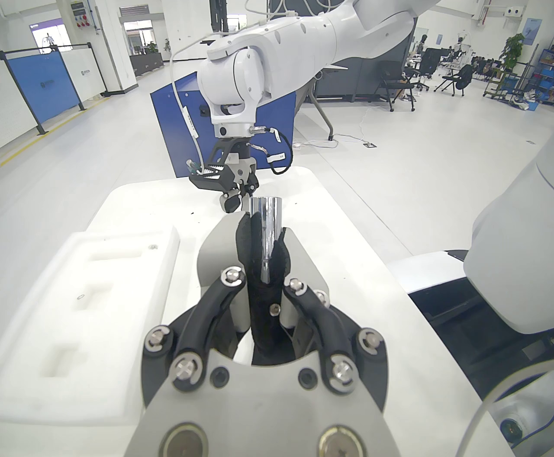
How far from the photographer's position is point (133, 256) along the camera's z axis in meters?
0.357

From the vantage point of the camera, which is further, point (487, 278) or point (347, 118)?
point (347, 118)

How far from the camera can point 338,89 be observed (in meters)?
3.684

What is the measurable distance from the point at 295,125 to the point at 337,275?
305.3 centimetres

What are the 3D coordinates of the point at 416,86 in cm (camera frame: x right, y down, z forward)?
(345.5, -334.3, 444.2)

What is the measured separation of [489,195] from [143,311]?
256.7 centimetres

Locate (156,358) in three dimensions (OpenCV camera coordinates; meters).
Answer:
(-0.036, 0.042, 0.067)

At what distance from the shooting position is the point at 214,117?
0.355 meters

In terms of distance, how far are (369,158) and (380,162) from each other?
0.121 meters

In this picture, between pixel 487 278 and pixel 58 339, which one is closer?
pixel 58 339

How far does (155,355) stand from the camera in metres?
0.068

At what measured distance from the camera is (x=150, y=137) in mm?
2604

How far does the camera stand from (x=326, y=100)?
12.874 ft

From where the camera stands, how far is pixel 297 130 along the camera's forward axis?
9.114 ft

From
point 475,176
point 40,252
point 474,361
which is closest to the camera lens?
point 474,361

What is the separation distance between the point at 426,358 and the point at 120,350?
1.264 feet

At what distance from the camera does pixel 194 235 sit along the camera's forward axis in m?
0.439

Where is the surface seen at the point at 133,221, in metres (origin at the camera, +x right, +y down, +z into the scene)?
(-0.310, -0.027, 0.479)

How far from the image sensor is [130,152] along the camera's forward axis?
2.293 m

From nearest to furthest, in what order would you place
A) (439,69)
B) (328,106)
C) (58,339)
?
(58,339), (328,106), (439,69)

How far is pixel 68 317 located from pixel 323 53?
581 millimetres

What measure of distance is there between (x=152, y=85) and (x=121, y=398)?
6.956 metres

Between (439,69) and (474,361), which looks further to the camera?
(439,69)
